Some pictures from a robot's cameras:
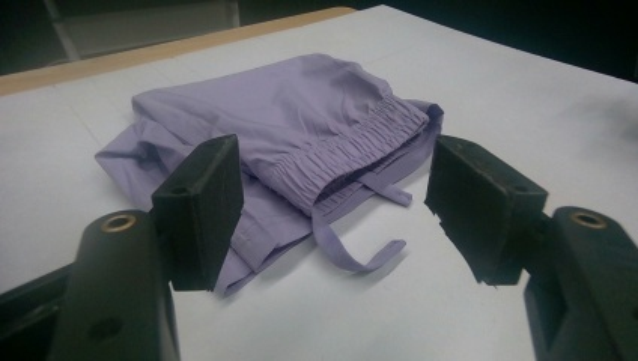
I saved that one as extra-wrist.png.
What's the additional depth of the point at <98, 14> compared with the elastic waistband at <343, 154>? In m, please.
Approximately 1.12 m

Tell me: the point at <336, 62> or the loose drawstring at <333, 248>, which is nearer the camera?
The loose drawstring at <333, 248>

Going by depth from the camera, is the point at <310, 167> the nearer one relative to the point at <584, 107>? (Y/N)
Y

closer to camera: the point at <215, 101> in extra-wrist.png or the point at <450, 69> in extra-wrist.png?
The point at <215, 101> in extra-wrist.png

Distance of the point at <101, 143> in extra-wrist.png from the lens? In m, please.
Approximately 0.25 m

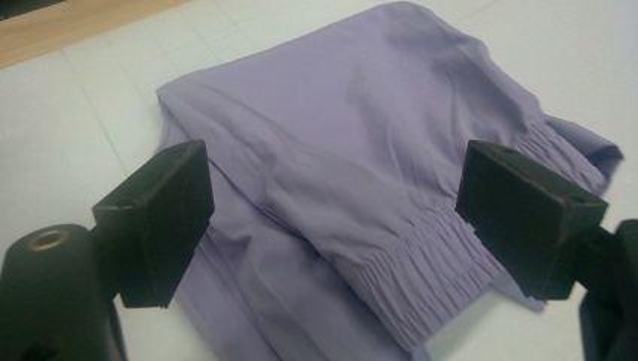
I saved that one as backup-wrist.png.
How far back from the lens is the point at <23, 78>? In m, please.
Approximately 0.23 m

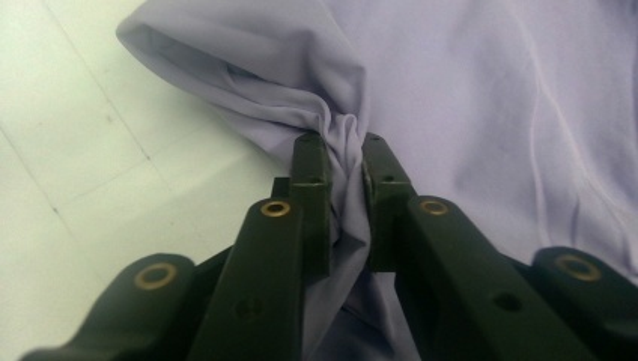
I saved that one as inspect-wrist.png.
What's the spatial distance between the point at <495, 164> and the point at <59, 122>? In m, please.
Approximately 0.14 m

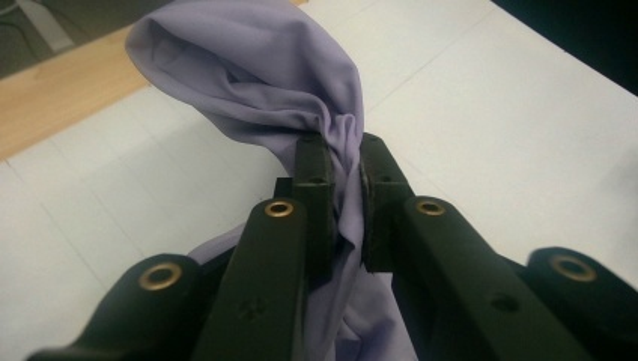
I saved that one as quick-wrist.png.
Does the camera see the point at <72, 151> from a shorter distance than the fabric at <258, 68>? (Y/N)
N

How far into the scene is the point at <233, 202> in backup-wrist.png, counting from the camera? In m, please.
Approximately 0.16 m

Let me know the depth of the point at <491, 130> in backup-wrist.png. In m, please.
Approximately 0.17 m

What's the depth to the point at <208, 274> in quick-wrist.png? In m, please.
Approximately 0.07 m

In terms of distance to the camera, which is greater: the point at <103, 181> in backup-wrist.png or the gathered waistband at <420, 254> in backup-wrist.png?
The point at <103, 181> in backup-wrist.png

